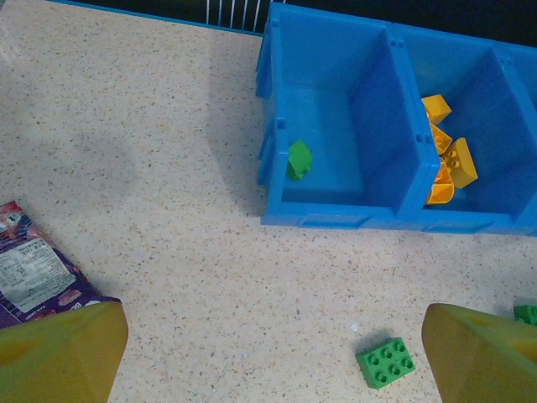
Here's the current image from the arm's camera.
In pixel coordinates, is x of the purple packet seen at [42, 285] minus x of the green lego seen at [387, 363] positive or negative?
[a] positive
[b] negative
[b] negative
Suppose someone insists the purple packet seen at [42, 285] is not closer to the camera than the yellow lego seen at [457, 157]. Are they wrong or right?
[a] wrong
[b] right
[a] wrong
Using clock directions with 12 straight ahead, is the purple packet seen at [42, 285] nearer 9 o'clock or 3 o'clock for someone behind the camera facing the same way?
[a] 3 o'clock
[b] 9 o'clock
[b] 9 o'clock
Which half of the photo would you search to find the yellow lego seen at [457, 157], left or right?
[a] left
[b] right
[b] right
Compared with the purple packet seen at [42, 285], does the yellow lego seen at [457, 157] need the focus ring turned more toward minimum focus?
[a] no
[b] yes
[a] no
